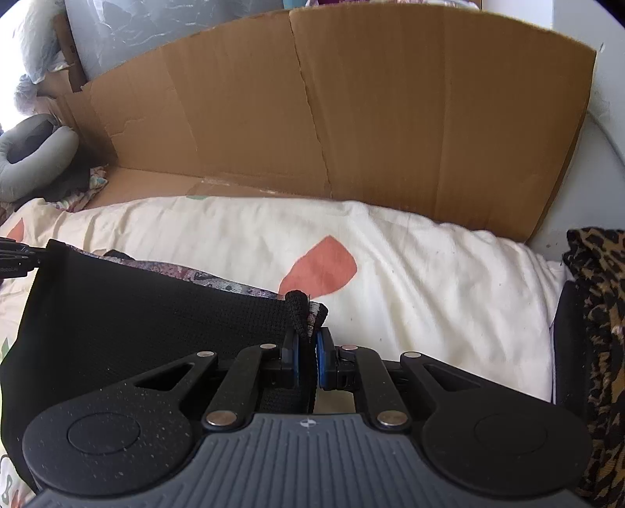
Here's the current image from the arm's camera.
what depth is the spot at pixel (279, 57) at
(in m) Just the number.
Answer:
0.210
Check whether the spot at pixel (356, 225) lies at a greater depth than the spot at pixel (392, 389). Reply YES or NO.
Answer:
YES
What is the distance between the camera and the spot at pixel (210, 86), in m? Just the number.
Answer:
0.276
